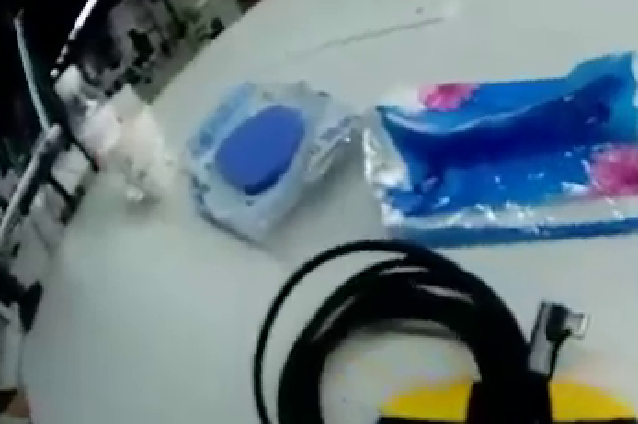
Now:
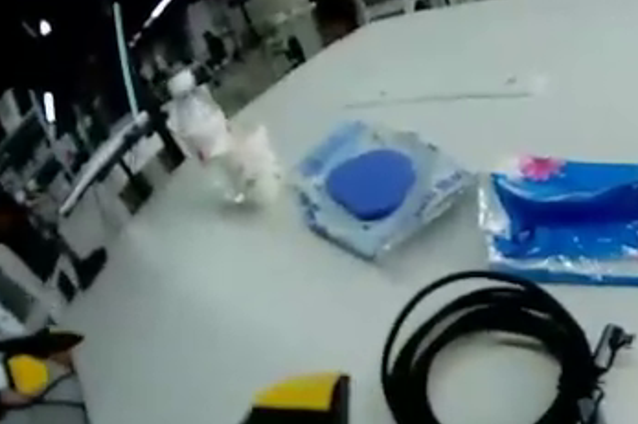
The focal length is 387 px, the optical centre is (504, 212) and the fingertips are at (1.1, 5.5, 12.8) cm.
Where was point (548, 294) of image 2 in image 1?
[456, 263]
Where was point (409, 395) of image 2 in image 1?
[295, 419]
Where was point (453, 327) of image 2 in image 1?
[340, 321]
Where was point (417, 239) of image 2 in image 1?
[305, 207]
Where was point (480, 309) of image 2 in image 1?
[369, 293]
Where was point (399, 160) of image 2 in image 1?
[288, 116]
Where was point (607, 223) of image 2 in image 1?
[538, 153]
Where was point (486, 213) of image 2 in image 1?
[374, 161]
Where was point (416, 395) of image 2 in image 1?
[305, 418]
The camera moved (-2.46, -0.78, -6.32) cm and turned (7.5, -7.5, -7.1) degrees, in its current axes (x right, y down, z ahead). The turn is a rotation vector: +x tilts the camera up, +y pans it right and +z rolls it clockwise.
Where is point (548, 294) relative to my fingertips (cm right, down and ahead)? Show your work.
In image 1: (456, 263)
Lens distortion: small
Corrected for the turn = (456, 263) rotated by (-7.5, 7.5, 7.1) degrees = (497, 312)
Parallax in x = 497 - 548 = -51 px
Pixels from centre = 497 - 504 = -7 px
Depth = (focal length · move right - pixels from centre · move ahead) / parallax = (387 · (-2.46) - (-7) · (-6.32)) / (-51) = (-952.02 - 44.24) / (-51) = -996.26 / (-51) = 19.5 cm
Right of the camera = (x - centre x) · depth / focal length = (548 - 504) · 19.5 / 387 = 2.2 cm
Down from the camera = (y - centre y) · depth / focal length = (294 - 212) · 19.5 / 387 = 4.1 cm
Offset = (right, down, depth) - fingertips = (2.2, 4.1, 19.5) - (1.1, 5.5, 12.8) = (1.1, -1.4, 6.7) cm
Between the fingers? no
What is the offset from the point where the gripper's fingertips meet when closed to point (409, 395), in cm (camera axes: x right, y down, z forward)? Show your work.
In image 1: (295, 419)
Lens distortion: too large to triangulate
Depth ≈ 18.1 cm
Right of the camera ≈ -5.0 cm
Down from the camera ≈ 9.6 cm
Offset = (right, down, depth) - fingertips = (-5.0, 9.6, 18.1) - (1.1, 5.5, 12.8) = (-6.1, 4.1, 5.3) cm
Between the fingers? no
